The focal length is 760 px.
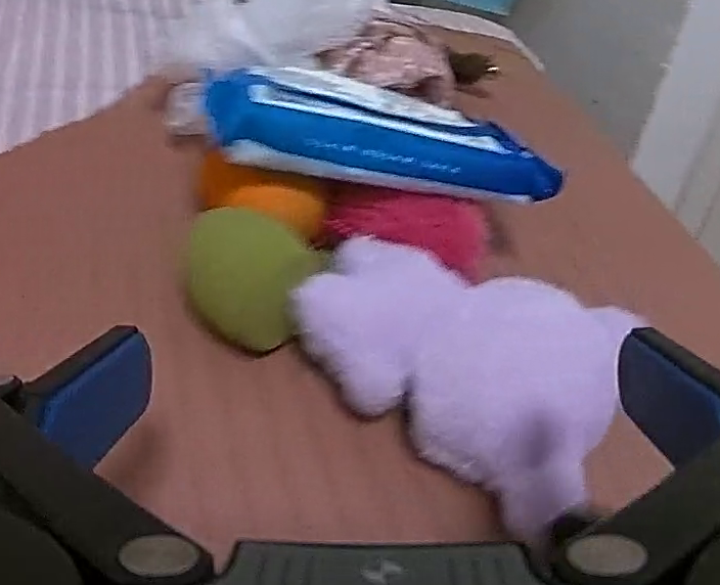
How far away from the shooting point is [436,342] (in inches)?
8.45

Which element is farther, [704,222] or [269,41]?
[704,222]

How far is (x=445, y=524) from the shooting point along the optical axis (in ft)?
0.673

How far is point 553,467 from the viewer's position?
194 mm

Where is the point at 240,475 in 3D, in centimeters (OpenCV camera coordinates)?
(-3.3, 5.1, 20.7)

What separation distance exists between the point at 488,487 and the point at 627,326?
78 millimetres

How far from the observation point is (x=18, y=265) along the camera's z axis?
24.9 cm

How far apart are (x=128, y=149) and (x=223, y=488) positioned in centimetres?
16.7

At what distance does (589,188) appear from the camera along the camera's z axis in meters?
0.353

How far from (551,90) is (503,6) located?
1.407 feet

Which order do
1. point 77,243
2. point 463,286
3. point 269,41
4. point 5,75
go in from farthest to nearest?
1. point 5,75
2. point 269,41
3. point 77,243
4. point 463,286

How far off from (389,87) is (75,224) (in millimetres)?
138

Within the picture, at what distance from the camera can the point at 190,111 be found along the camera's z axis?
30.0cm

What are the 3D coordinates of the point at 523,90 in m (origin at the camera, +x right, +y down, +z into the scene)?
(0.094, -0.114, 0.420)

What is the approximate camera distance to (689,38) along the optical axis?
2.105 ft

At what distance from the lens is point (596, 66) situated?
752mm

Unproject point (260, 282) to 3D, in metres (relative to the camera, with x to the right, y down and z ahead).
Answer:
(-0.030, -0.003, 0.226)

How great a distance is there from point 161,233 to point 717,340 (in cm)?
22.0

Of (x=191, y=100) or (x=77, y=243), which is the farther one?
(x=191, y=100)

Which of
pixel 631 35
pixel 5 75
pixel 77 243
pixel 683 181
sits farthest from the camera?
pixel 683 181

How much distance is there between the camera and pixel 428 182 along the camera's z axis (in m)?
0.250

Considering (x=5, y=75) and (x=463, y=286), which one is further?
(x=5, y=75)

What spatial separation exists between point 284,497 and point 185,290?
0.281 ft
